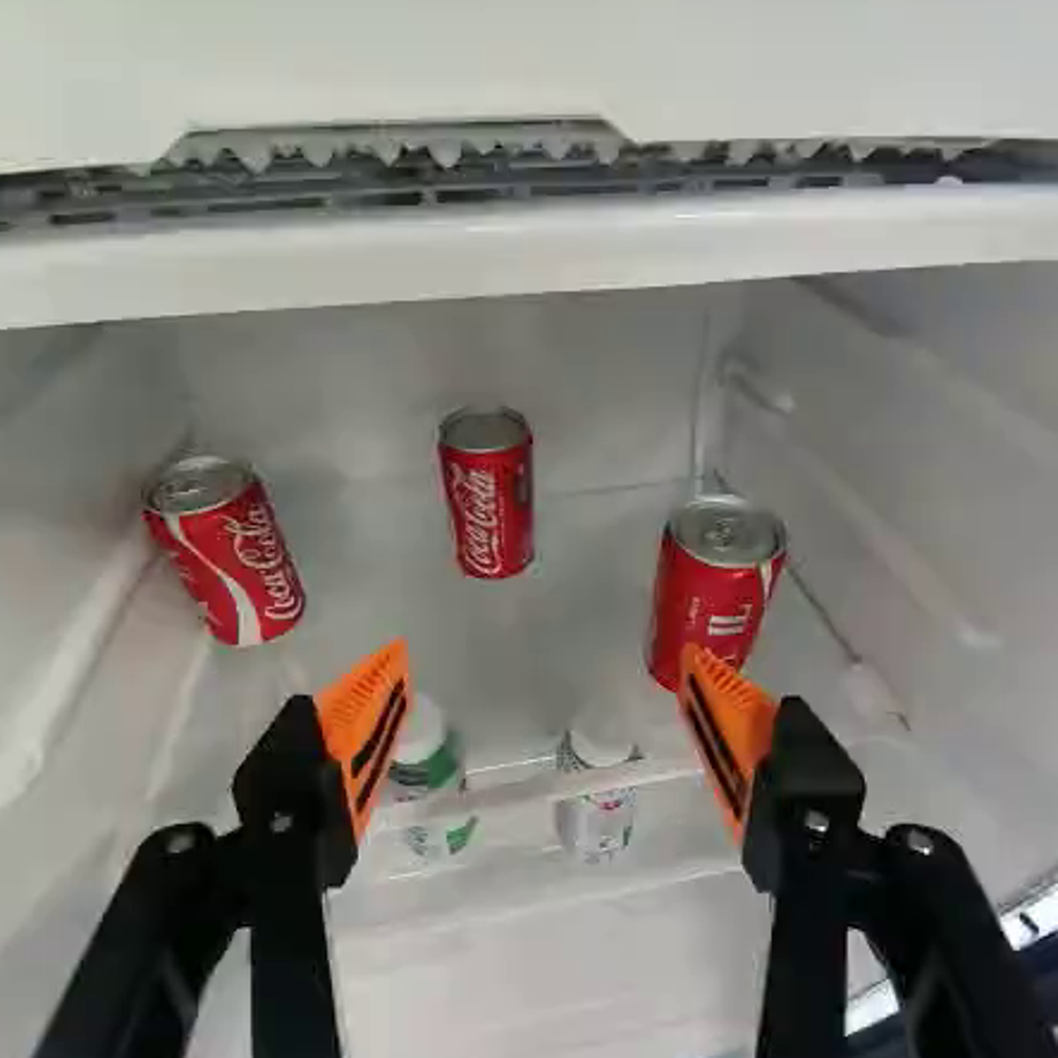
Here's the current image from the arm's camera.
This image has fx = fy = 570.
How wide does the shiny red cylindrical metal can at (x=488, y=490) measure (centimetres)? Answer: It's about 5.4 centimetres across.
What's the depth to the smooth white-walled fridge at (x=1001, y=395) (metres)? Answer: Maybe 0.226 metres.
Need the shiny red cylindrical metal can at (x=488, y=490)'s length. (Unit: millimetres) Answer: Estimated 110 millimetres.
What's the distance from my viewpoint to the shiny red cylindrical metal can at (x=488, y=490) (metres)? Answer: That's 0.342 metres.
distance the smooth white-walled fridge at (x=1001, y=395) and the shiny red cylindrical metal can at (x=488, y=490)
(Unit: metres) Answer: Looks like 0.248 metres.
